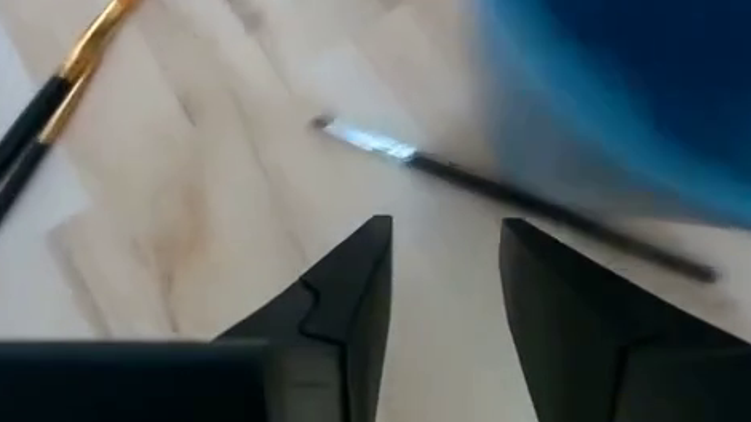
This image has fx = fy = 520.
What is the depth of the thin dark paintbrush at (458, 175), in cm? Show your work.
Actual size ≈ 14.2 cm
Edges: (315, 119), (718, 277)
Size in the image = √((718 - 315)² + (277 - 119)²) = 433 px
Depth = focal length × actual size / size in the image = 520 × 14.2 / 433 = 17.1 cm
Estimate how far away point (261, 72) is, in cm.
18.7
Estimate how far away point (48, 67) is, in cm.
19.4
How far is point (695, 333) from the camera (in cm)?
6.0
